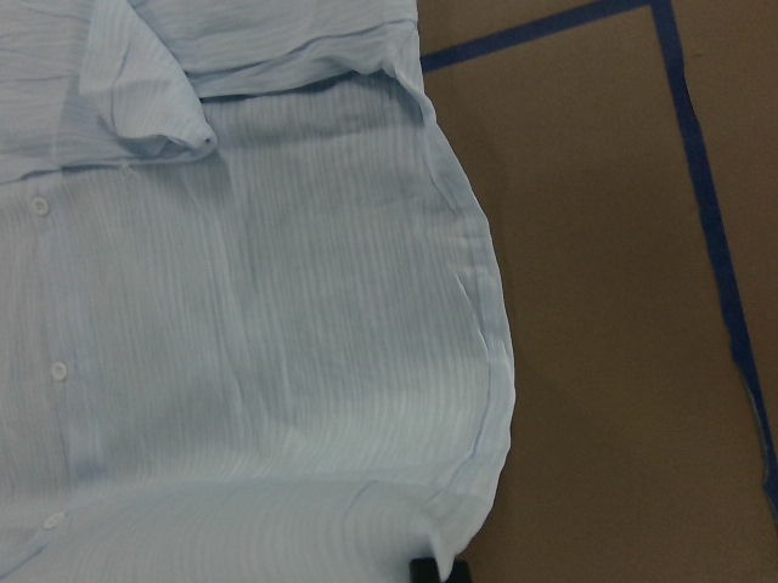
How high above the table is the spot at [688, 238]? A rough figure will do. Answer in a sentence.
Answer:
The spot at [688, 238] is 0 centimeters above the table.
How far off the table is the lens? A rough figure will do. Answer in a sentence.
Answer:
The camera is 32 centimeters above the table.
